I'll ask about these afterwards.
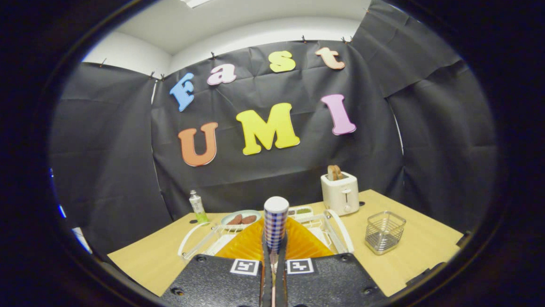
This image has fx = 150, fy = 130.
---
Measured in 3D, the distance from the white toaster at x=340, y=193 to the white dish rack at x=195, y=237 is 0.63 m.
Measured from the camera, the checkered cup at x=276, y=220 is 0.08 m away.
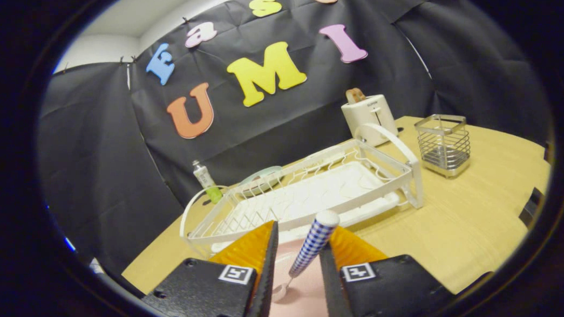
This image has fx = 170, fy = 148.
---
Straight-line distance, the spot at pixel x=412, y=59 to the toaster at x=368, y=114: 0.70 m.
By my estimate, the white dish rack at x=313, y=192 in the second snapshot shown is 0.40 m from the camera.
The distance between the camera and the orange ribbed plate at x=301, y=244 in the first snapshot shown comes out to 0.08 m.
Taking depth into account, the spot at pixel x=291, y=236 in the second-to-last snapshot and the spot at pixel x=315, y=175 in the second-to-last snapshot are 0.80 m apart.
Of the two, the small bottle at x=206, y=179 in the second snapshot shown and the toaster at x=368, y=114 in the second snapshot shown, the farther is the small bottle.
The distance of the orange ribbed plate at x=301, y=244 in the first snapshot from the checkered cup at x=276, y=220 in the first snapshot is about 0.03 m.
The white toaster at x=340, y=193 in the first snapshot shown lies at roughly 0.52 m from the camera.
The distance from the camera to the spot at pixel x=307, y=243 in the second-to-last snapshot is 0.08 m.
